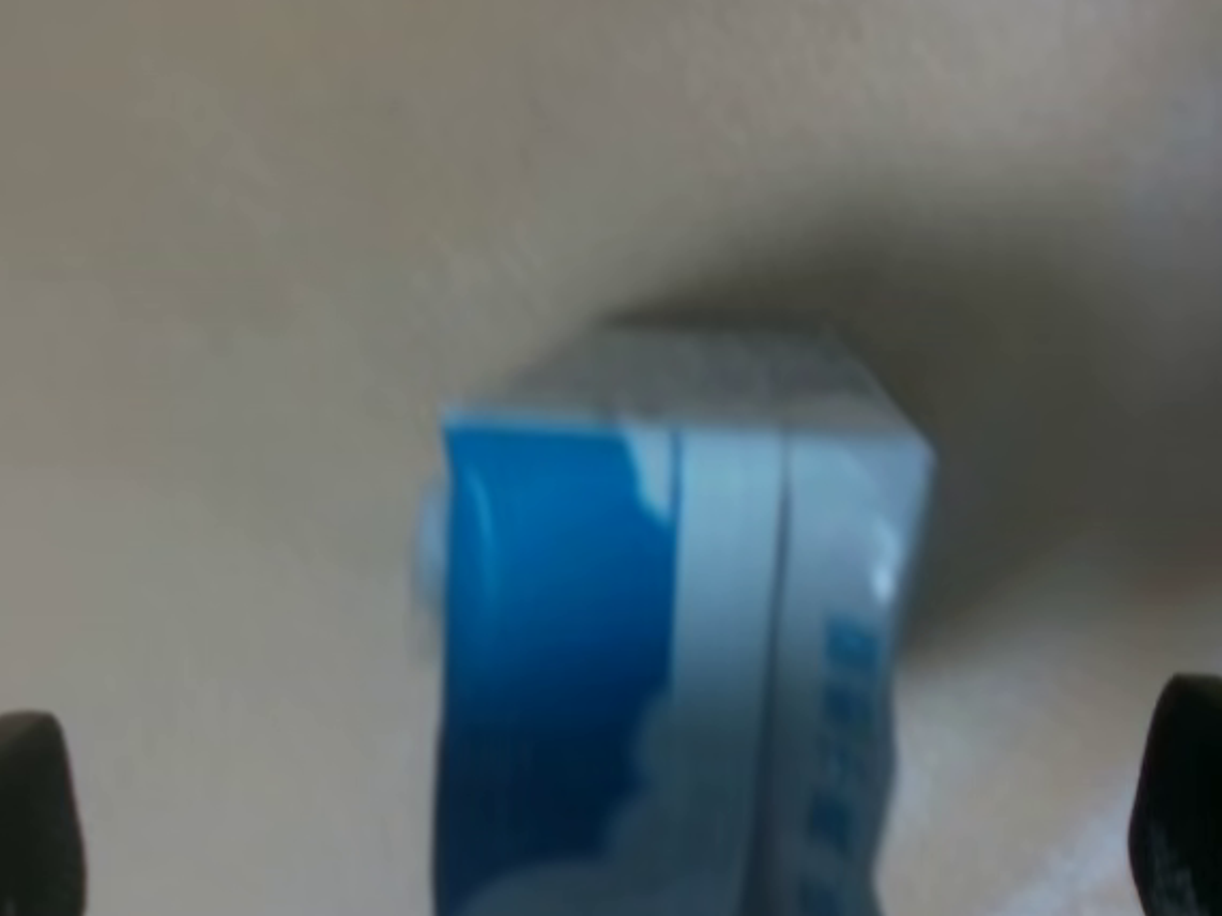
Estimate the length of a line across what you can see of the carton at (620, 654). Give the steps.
Physical span ≈ 3.8 cm
Edge pixels: (444, 654), (891, 654)
Apparent span = 891 − 444 = 447 px
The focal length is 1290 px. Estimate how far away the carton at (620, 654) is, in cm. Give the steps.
Depth = focal length × physical span / apparent span = 1290 × 3.8 / 447 = 11.0 cm
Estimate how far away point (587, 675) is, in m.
0.110
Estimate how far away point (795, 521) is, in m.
0.106
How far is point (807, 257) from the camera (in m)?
0.203
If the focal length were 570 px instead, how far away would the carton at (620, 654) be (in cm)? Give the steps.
Depth = focal length × physical span / apparent span = 570 × 3.8 / 447 = 4.8 cm
